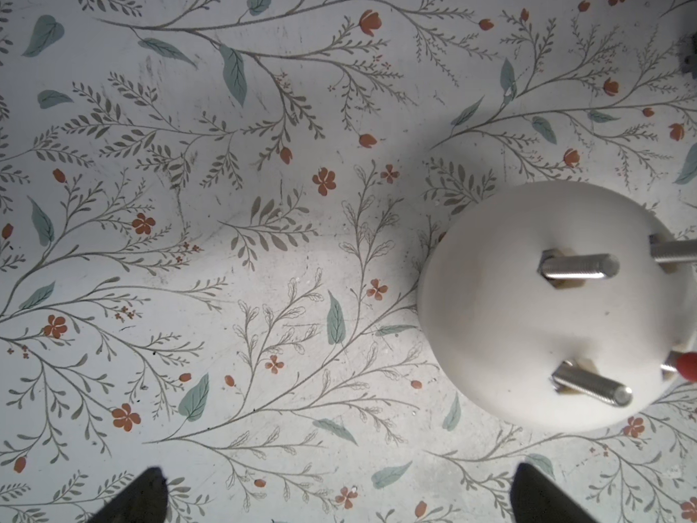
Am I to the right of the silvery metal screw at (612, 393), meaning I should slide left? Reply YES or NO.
NO

